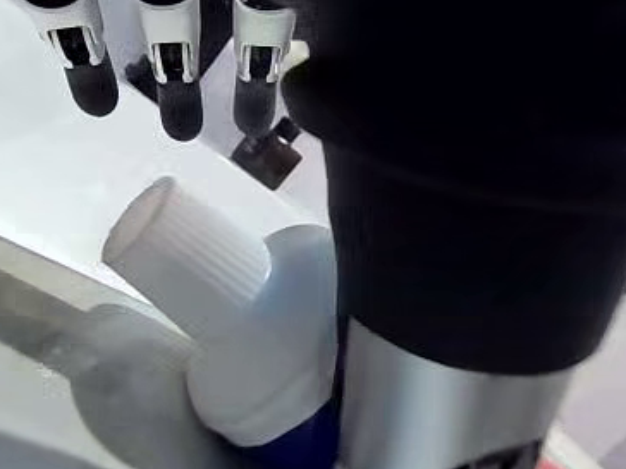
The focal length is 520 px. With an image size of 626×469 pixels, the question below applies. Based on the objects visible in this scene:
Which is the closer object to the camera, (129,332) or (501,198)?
(501,198)

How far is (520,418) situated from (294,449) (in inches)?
1.98

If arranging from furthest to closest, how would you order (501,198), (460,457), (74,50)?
(74,50)
(460,457)
(501,198)

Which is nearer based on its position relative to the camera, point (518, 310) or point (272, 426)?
point (518, 310)

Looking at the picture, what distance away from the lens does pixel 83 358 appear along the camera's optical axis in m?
0.118

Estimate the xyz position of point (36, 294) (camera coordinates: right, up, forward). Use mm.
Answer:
(-62, -13, 114)

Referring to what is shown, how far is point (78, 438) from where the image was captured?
10.7 cm

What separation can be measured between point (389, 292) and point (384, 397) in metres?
0.018

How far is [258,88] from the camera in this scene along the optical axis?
0.526 ft

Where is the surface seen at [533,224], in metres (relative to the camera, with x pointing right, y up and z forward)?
(0.022, 0.001, 0.055)

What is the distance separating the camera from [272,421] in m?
0.111

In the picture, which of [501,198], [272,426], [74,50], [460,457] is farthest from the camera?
[74,50]

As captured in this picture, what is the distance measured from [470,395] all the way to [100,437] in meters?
0.080

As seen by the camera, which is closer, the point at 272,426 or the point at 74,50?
the point at 272,426

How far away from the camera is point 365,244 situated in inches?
2.53

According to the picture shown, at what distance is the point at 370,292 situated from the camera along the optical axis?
0.068 meters

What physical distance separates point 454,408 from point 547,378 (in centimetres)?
1.2

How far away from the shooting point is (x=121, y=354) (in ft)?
0.410

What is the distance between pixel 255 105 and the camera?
0.170 m

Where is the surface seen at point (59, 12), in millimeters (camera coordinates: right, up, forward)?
(-61, 53, 117)

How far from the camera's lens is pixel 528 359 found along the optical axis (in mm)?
65
